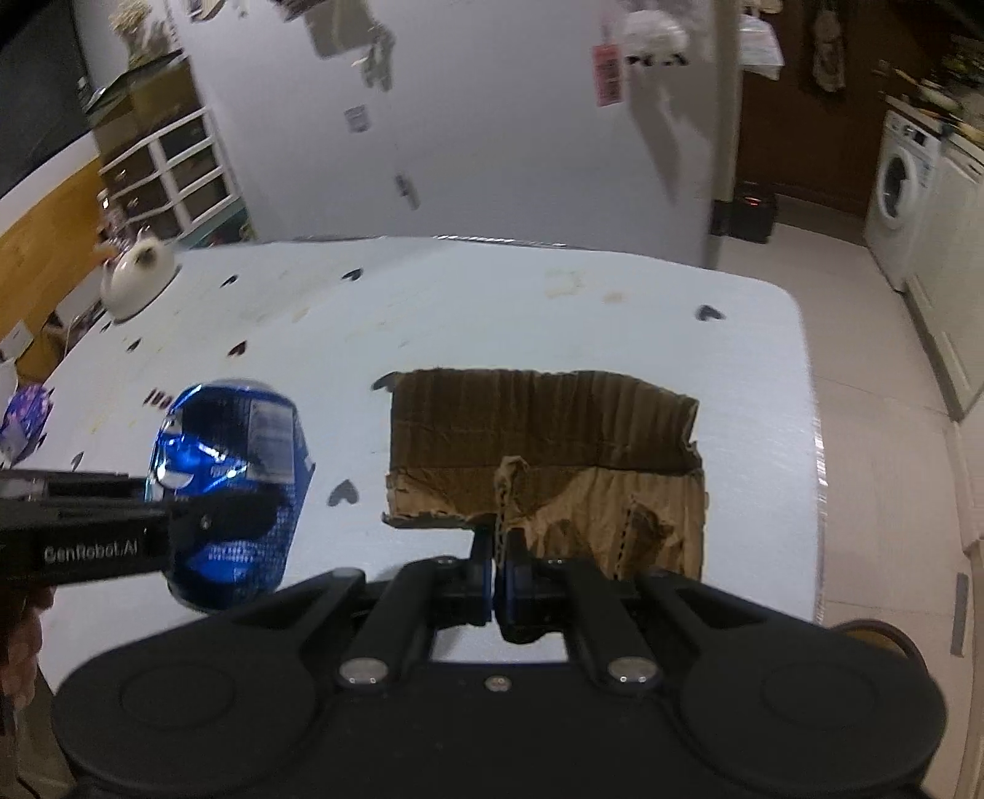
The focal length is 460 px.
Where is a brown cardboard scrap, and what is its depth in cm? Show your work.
Position in the image: (589, 461)
Edge pixels: (390, 460), (703, 480)
Apparent span = sqrt((703 - 390)^2 + (480 - 460)^2) = 314 px
Real span ≈ 10.5 cm
Depth = focal length * real span / apparent span = 460 * 10.5 / 314 = 15.4 cm
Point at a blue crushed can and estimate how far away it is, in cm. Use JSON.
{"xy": [230, 434], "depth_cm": 17.6}
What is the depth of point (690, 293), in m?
0.439
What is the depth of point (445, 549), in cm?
29.2
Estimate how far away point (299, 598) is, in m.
0.075
